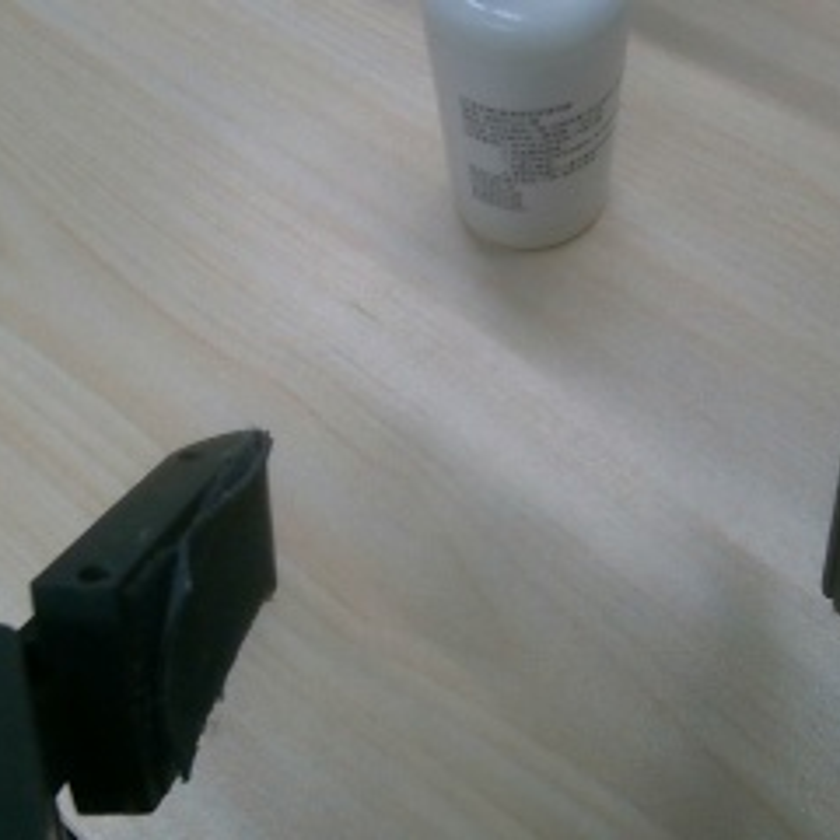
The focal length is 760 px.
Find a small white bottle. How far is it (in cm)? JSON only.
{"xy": [523, 54], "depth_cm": 10.2}
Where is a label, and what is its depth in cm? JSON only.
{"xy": [547, 141], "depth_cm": 11.7}
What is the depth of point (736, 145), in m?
0.151
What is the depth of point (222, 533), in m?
0.078
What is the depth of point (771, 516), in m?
0.125
